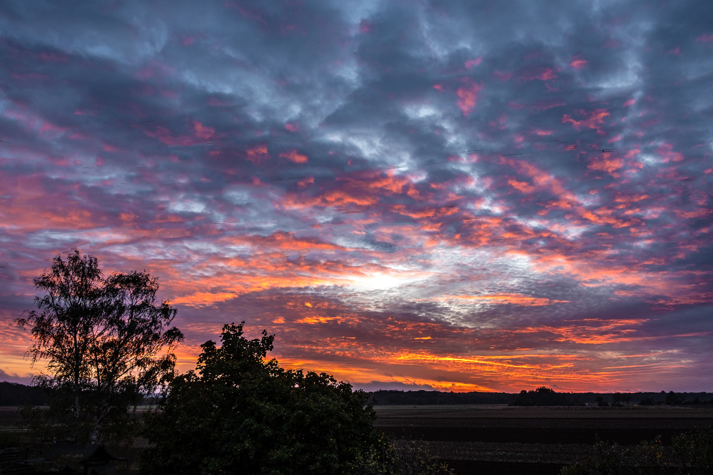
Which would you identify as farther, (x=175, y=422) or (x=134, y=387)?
(x=134, y=387)

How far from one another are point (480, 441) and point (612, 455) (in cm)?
5464

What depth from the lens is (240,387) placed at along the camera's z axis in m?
19.1

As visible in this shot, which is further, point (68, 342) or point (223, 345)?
point (68, 342)

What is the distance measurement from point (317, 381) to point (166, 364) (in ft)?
80.4

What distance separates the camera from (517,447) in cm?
5534

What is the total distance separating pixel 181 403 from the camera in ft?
66.9

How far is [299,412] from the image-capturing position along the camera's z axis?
16.4m

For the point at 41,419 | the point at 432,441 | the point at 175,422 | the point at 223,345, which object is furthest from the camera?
the point at 432,441

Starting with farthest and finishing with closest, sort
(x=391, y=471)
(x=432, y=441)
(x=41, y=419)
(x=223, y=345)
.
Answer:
(x=432, y=441), (x=41, y=419), (x=223, y=345), (x=391, y=471)

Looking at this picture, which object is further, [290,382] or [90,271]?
[90,271]

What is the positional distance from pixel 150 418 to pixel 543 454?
148ft

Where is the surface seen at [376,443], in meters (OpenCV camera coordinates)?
(0.83, 8.53, 17.17)

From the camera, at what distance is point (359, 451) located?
614 inches

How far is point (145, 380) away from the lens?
3731cm

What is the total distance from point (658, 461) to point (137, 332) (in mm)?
39012

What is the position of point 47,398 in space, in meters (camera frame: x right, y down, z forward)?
(-25.92, 13.50, 34.78)

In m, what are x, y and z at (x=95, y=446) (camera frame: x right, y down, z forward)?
(-17.95, 14.38, 28.47)

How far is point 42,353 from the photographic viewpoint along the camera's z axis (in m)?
34.2

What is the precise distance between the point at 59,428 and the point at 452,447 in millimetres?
45606

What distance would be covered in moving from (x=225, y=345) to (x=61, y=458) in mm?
18177

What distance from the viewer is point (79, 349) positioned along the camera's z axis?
3578cm

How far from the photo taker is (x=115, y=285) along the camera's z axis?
125 feet
